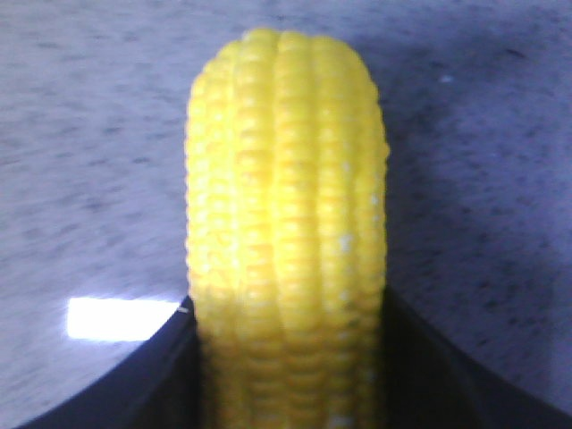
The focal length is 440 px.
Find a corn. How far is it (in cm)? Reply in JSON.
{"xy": [287, 151], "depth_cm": 8.5}
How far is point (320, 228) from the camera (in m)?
0.085
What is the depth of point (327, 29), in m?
0.148
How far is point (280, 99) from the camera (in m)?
0.087
